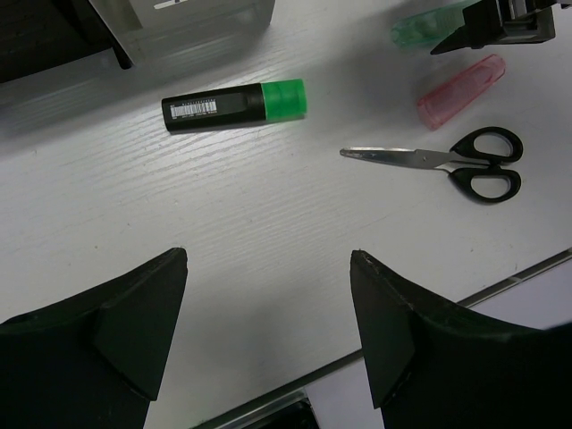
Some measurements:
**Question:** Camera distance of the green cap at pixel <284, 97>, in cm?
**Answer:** 25.6 centimeters.

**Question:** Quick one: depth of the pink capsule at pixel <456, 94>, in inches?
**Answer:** 11.0 inches.

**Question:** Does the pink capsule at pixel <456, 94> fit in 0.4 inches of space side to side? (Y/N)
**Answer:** N.

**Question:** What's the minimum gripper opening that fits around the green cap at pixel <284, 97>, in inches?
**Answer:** 1.2 inches.

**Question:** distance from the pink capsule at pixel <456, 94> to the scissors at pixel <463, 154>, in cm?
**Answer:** 4.9 centimeters.

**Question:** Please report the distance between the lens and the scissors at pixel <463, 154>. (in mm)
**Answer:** 290 millimeters.

